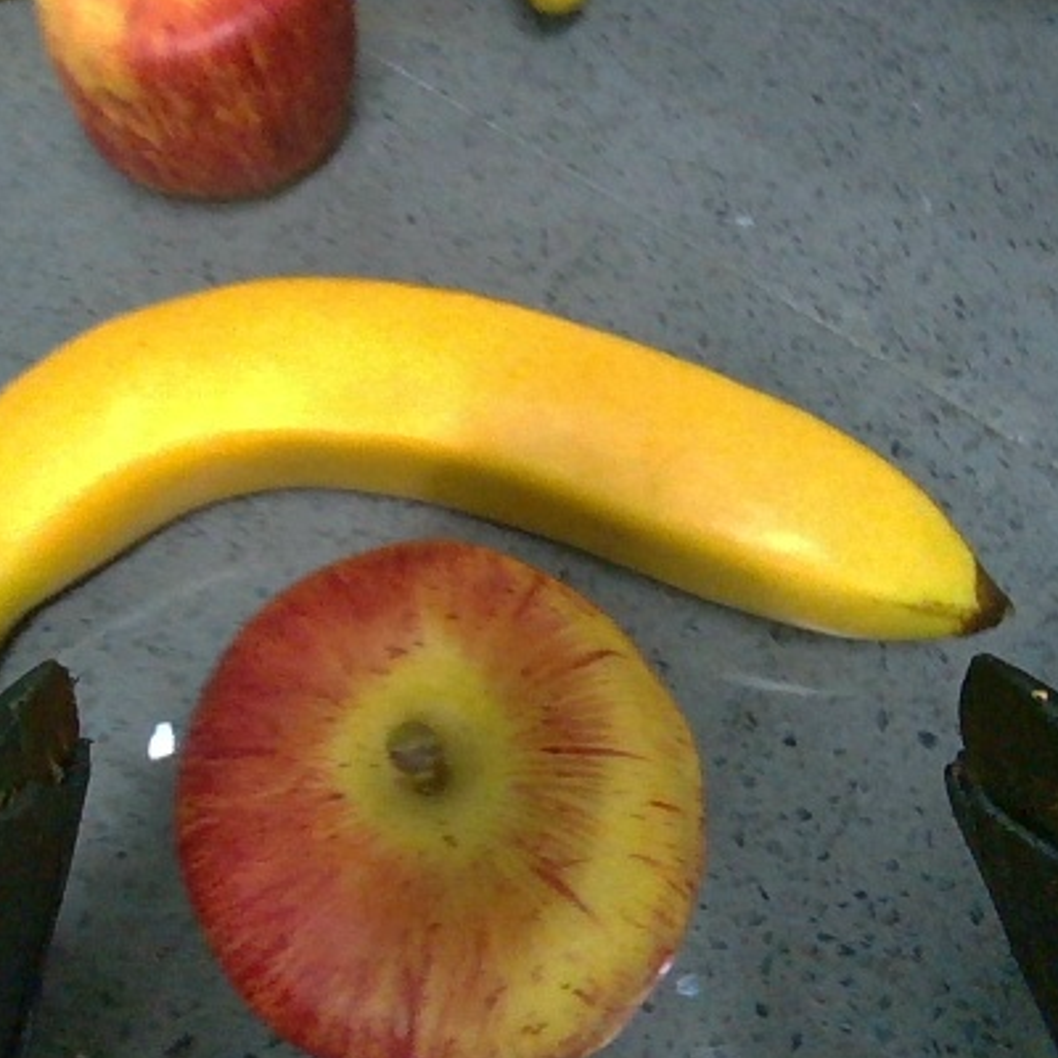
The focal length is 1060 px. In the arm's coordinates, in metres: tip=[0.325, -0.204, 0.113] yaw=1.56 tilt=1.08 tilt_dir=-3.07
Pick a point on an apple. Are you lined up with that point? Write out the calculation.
Apple: at (440, 808)
Spot straight below the gripper: (517, 738)
Offset right in the image ≈ -0.010 m
Offset up in the image ≈ -0.008 m
Image right, in the arm's axes = (cos(yaw), sin(yaw)) = (cos(1.56), sin(1.56)) = (0.011, 1.000)
Image up, in the arm's axes = (-sin(yaw), cos(yaw)) = (-1.000, 0.011)
Move = offset right × image right + offset up × image up = -0.010 × (0.011, 1.000) + (-0.008) × (-1.000, 0.011) = (0.008, -0.010) m
Goal = tip + move = (0.325, -0.204) + (0.008, -0.010) = (0.333, -0.214) m
Distance to move = √(0.008² + (-0.010)²) = 0.013 m
Lined up (within 0.02 m)? 0.013 < 0.02, so yes
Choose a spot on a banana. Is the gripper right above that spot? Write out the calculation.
Banana: at (535, 421)
Spot straight below the gripper: (517, 738)
Offset right in the image ≈ 0.005 m
Offset up in the image ≈ 0.062 m
Image right, in the arm's axes = (cos(yaw), sin(yaw)) = (cos(1.56), sin(1.56)) = (0.011, 1.000)
Image up, in the arm's axes = (-sin(yaw), cos(yaw)) = (-1.000, 0.011)
Move = offset right × image right + offset up × image up = 0.005 × (0.011, 1.000) + 0.062 × (-1.000, 0.011) = (-0.062, 0.006) m
Goal = tip + move = (0.325, -0.204) + (-0.062, 0.006) = (0.263, -0.198) m
Distance to move = √((-0.062)² + 0.006²) = 0.062 m
Lined up (within 0.02 m)? 0.062 ≥ 0.02, so no
